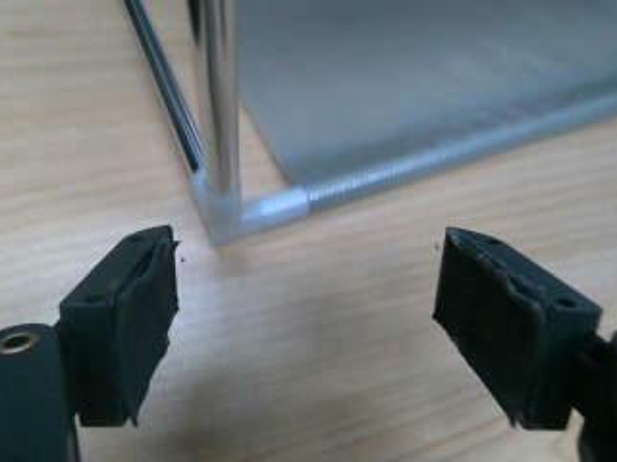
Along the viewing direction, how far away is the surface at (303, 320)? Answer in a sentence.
The surface at (303, 320) sits about 13.1 cm away.
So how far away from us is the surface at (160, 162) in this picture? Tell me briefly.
About 15.7 cm from the camera.
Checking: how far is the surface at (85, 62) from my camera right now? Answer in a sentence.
I'd estimate 18.2 cm.
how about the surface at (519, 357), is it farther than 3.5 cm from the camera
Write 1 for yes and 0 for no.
1
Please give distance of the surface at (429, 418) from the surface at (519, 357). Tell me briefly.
Around 5.4 cm.
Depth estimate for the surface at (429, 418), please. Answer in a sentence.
I'd say 12.0 cm.
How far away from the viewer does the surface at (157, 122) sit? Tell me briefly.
Estimated at 16.8 cm.
